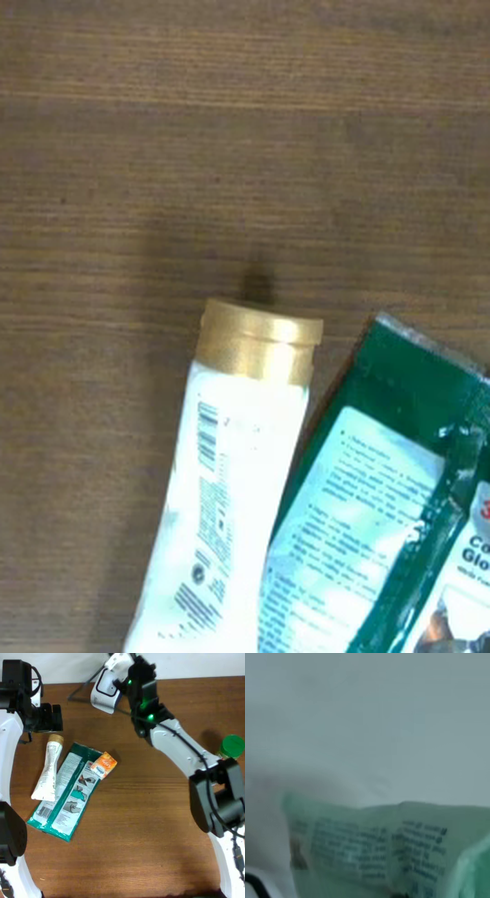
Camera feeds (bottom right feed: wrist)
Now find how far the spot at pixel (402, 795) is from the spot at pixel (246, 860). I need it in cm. 14.7 cm
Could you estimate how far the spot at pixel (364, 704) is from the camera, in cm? 20.2 cm
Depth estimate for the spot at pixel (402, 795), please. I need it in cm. 21.7 cm
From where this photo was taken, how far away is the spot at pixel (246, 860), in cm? 28.5 cm
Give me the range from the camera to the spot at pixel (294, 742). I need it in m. 0.228 m
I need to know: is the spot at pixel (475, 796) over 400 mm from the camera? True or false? false
